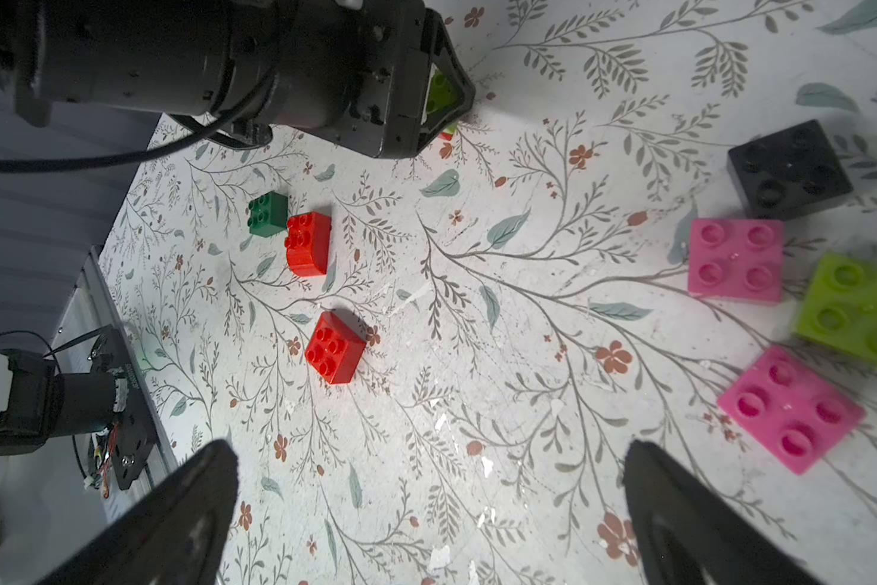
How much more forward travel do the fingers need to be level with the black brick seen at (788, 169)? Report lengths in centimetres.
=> 9.9 centimetres or so.
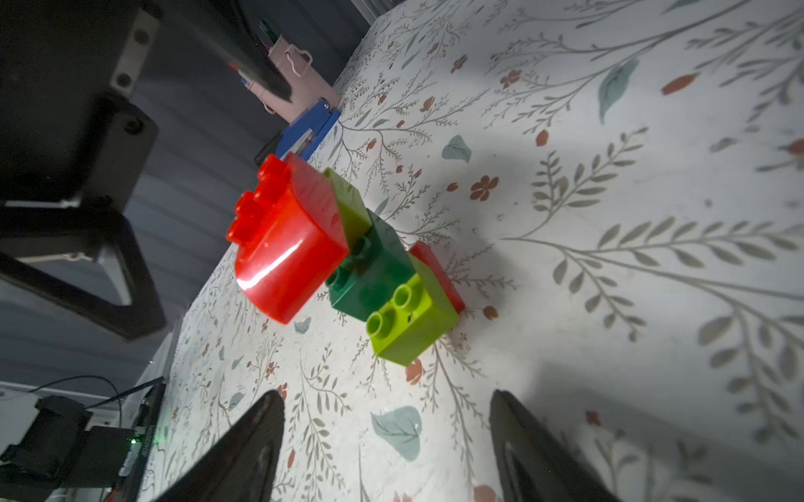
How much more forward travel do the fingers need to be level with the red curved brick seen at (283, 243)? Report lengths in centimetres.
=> 0.8 centimetres or so.
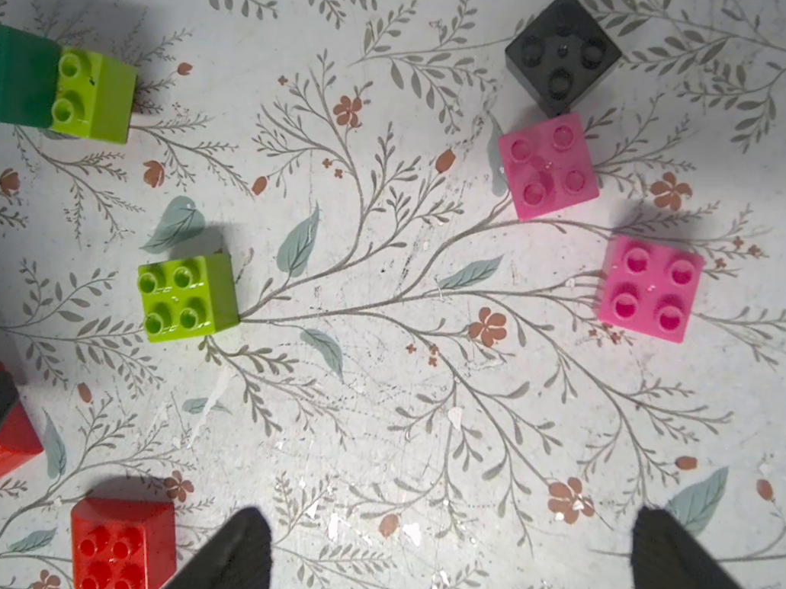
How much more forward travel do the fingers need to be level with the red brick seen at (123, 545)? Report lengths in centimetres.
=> 8.1 centimetres or so.
